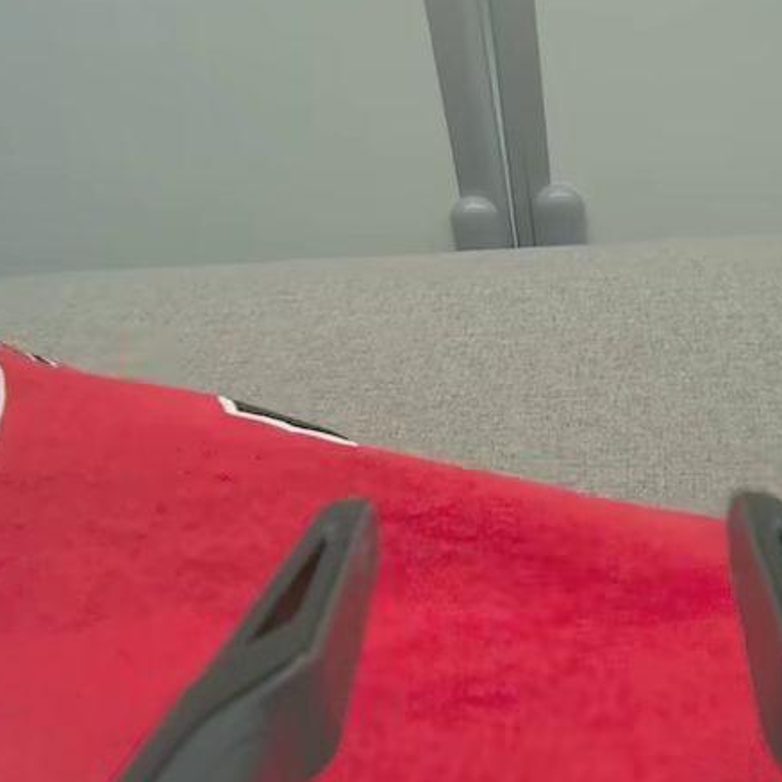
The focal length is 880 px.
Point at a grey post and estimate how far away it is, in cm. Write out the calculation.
Position in the image: (507, 24)
Edges: (428, 37), (536, 21)
Span in the image = √((536 − 428)² + (37 − 21)²) = 109 px
True span ≈ 7.0 cm
Distance from the camera = focal length × true span ÷ span in the image = 880 × 7.0 ÷ 109 = 56.5 cm
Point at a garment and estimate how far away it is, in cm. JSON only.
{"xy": [127, 600], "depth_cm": 20.1}
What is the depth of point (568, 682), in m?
0.19
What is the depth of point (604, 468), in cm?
26.6
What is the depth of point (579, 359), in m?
0.31
